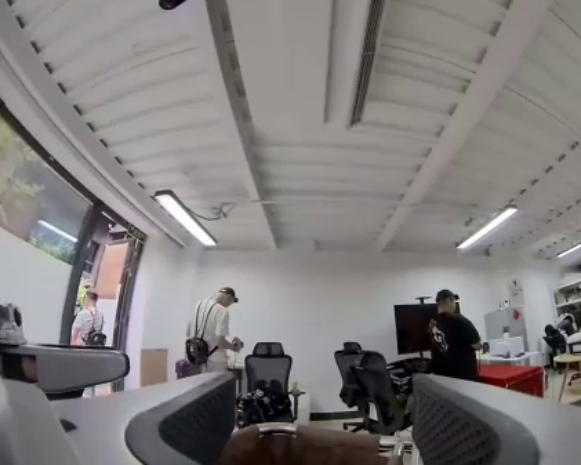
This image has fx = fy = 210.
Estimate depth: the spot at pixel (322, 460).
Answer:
24 cm
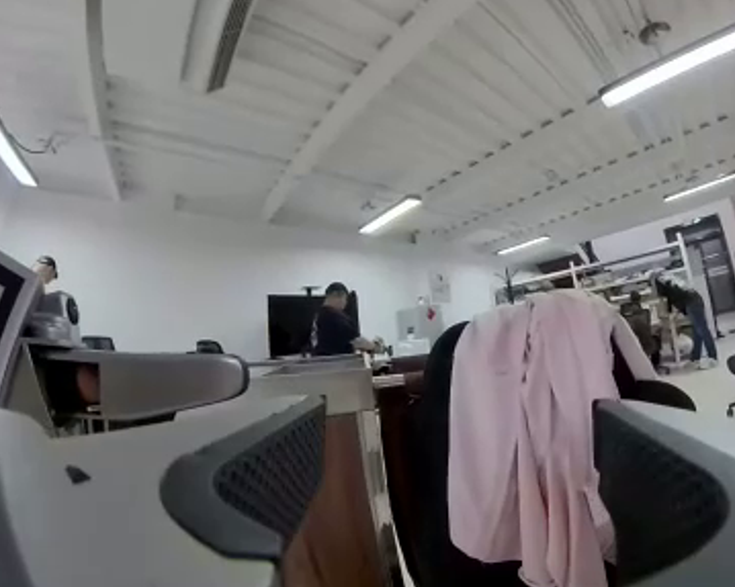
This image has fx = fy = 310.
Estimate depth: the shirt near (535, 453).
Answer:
37 cm
